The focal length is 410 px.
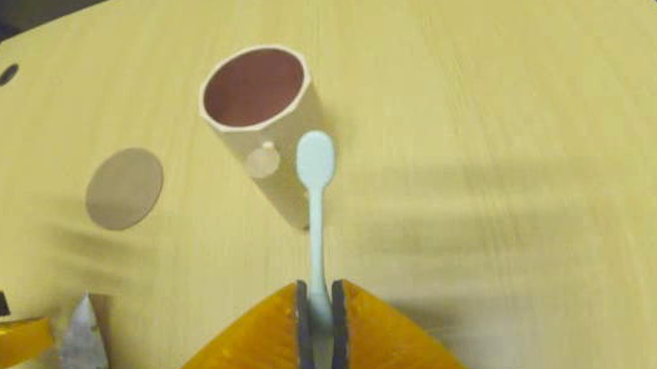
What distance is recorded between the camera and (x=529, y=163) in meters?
0.294

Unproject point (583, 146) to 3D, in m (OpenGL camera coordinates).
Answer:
(0.207, 0.029, -0.288)

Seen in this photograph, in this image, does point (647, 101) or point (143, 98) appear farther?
point (143, 98)

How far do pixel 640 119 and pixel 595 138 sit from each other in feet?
0.188

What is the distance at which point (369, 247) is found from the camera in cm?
28.8

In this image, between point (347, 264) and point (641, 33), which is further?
point (641, 33)

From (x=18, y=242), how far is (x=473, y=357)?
1.499 ft

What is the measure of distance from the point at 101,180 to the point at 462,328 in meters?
0.357

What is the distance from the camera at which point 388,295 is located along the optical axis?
0.267 metres

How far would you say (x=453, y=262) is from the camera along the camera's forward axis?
0.270 meters

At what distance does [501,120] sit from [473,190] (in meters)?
0.077

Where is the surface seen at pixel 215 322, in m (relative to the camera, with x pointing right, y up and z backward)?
(-0.079, -0.113, -0.274)

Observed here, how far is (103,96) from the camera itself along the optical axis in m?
0.450

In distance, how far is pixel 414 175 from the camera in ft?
1.025

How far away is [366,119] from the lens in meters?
0.349

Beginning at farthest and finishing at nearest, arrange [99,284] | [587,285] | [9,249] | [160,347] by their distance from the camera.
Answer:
[9,249]
[99,284]
[160,347]
[587,285]

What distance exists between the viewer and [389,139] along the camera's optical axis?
0.334 metres
